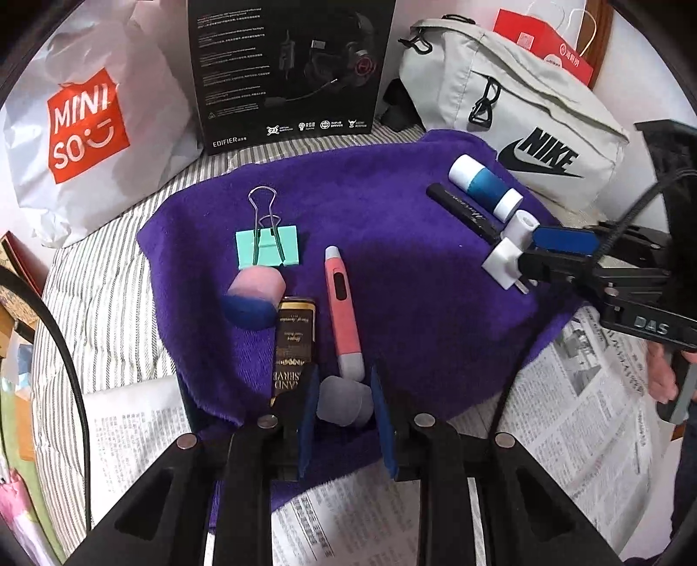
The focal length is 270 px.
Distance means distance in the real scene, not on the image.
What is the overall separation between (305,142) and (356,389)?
286mm

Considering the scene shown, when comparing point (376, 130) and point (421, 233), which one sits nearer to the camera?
point (421, 233)

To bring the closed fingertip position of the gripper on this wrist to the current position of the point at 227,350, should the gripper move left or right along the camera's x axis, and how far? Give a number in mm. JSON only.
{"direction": "left", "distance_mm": 67}

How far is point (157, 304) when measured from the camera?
12.3 cm

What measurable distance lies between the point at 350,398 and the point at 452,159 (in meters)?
0.26

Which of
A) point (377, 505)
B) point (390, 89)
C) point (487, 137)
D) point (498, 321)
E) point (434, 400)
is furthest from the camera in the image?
point (390, 89)

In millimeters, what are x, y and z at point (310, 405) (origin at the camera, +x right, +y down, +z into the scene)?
(-13, 39, 95)

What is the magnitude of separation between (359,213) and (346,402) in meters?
0.15

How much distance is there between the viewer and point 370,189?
0.736 feet

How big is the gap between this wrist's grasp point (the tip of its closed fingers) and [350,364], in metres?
0.005

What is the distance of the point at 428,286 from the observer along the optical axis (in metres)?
0.18

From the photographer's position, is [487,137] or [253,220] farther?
[487,137]

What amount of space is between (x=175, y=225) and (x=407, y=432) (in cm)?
18.4

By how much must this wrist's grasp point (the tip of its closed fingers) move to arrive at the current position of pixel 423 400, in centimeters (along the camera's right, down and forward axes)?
(4.5, 2.1, 0.9)

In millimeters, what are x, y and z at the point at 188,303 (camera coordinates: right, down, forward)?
(-88, 1, 134)

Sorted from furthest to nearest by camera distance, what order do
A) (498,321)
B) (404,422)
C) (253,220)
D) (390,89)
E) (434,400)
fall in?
(390,89), (253,220), (498,321), (434,400), (404,422)

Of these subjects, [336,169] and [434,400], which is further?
[336,169]

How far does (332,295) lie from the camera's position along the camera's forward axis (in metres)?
0.15

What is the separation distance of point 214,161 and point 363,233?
0.662 feet

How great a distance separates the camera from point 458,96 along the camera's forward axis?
218 mm

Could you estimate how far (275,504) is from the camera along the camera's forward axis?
0.11 meters

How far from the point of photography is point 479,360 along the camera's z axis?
15.5cm

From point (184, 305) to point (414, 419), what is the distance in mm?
128

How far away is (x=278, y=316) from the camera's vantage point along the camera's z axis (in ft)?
0.49

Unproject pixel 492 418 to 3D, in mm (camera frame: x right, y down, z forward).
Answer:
(95, 74, 141)

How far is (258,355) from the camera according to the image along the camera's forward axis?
0.480 ft

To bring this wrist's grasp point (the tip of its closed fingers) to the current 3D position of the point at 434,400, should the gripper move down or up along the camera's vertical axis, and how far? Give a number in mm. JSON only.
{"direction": "down", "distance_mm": 22}
